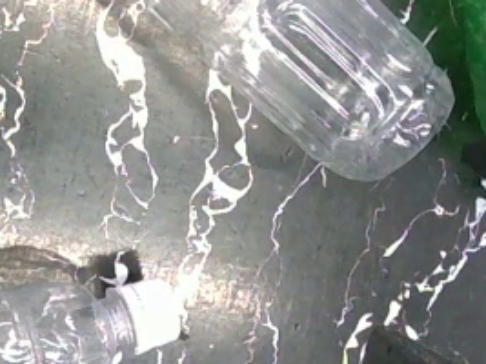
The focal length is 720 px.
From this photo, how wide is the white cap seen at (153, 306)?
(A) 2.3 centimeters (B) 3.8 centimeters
A
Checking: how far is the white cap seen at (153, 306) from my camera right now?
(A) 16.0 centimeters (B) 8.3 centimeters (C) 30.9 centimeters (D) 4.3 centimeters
C
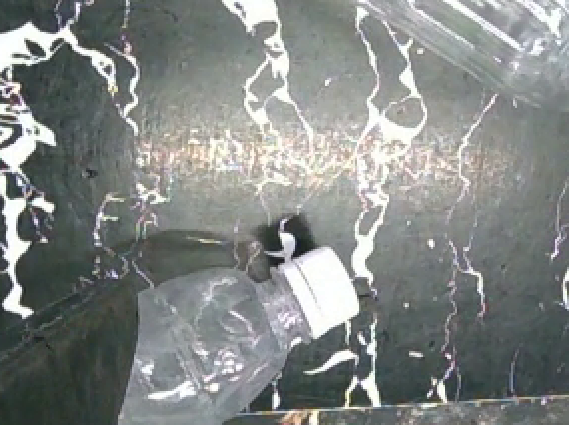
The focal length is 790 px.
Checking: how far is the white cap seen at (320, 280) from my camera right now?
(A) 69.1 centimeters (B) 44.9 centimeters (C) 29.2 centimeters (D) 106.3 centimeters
C
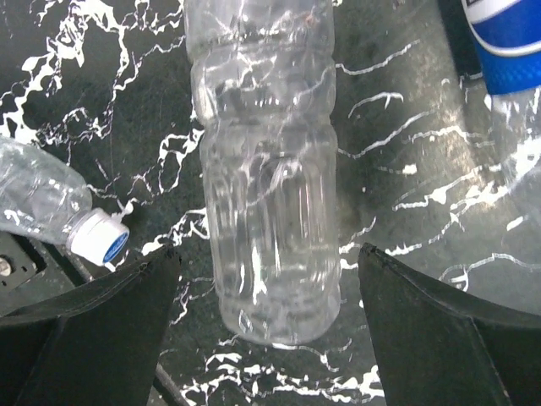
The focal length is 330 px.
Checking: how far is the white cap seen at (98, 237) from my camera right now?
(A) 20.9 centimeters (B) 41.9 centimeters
A
